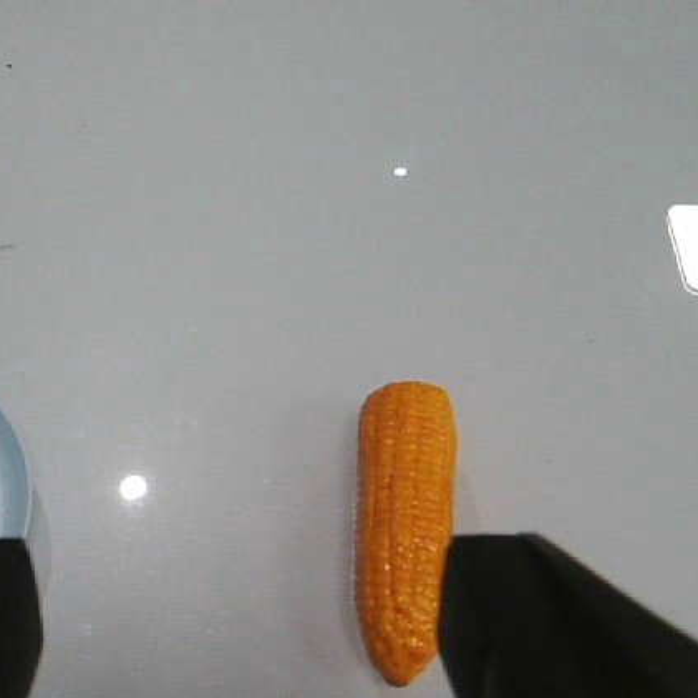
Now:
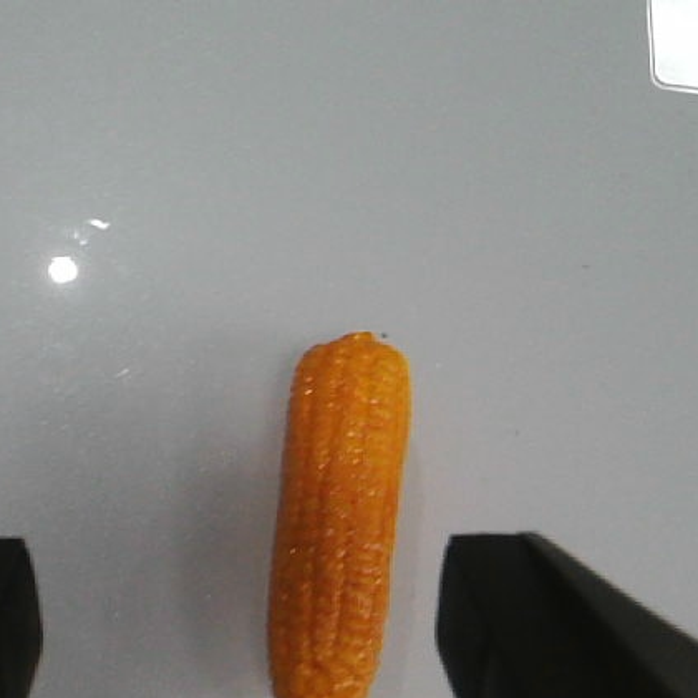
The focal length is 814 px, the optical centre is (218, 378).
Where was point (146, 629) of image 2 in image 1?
[261, 616]
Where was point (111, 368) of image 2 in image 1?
[221, 428]
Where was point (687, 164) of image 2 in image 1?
[666, 259]
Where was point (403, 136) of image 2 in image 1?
[435, 255]
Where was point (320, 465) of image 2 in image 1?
[389, 467]
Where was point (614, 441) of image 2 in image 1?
[633, 461]
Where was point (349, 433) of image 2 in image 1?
[409, 443]
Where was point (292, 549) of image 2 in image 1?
[372, 530]
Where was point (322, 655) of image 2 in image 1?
[403, 602]
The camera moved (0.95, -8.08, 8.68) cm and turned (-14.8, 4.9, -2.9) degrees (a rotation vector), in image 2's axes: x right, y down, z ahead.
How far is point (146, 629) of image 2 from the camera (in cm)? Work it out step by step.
Match in image 1: (261, 616)
Lens distortion: small
With the camera's turn undone = (261, 616) rotated by (14.8, -4.9, 2.9) degrees = (184, 399)
Disparity in y = 399 - 629 = -230 px
Pixels from centre = 399 - 378 = 21 px
Depth = (focal length * move down - pixels from centre * move ahead) / disparity = (814 * (-8.08) - 21 * 8.68) / (-230) = (-6577.12 - 182.28) / (-230) = -6759.4 / (-230) = 29.4 cm
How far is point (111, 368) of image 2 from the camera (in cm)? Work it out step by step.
Match in image 1: (221, 428)
Lens distortion: small
With the camera's turn undone = (221, 428) rotated by (14.8, -4.9, 2.9) degrees = (153, 214)
Disparity in y = 214 - 368 = -154 px
Pixels from centre = 214 - 378 = -164 px
Depth = (focal length * move down - pixels from centre * move ahead) / disparity = (814 * (-8.08) - (-164) * 8.68) / (-154) = (-6577.12 - (-1423.52)) / (-154) = -5153.6 / (-154) = 33.5 cm
